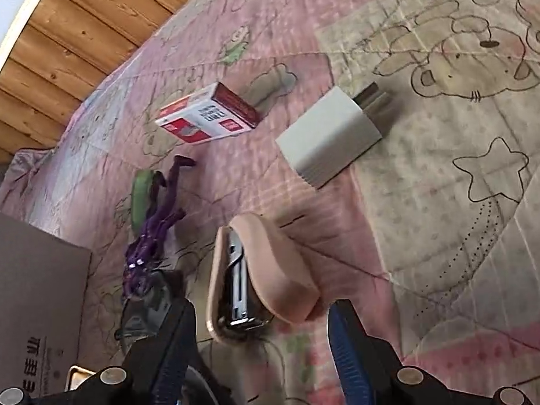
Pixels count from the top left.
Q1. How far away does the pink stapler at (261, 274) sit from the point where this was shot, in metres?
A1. 0.143 metres

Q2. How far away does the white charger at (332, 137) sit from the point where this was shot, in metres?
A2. 0.153 metres

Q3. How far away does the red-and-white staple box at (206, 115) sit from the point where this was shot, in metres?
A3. 0.221 metres

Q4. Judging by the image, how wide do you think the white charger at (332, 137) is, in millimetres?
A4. 34 millimetres

